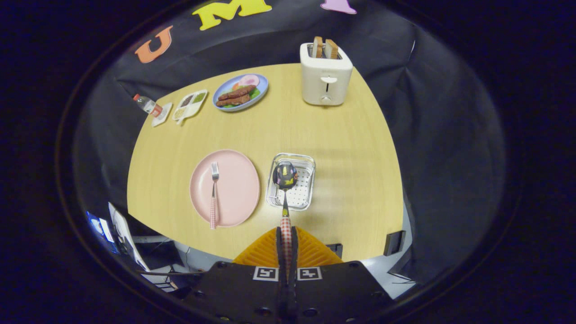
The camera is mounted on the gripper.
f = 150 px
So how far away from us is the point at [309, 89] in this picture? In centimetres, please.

31.9 centimetres

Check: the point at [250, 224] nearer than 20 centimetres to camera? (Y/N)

N

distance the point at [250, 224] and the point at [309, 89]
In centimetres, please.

40.2 centimetres

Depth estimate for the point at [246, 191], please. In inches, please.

12.6 inches

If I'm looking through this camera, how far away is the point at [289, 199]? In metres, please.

0.304 metres

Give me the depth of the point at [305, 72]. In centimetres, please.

26.4 centimetres

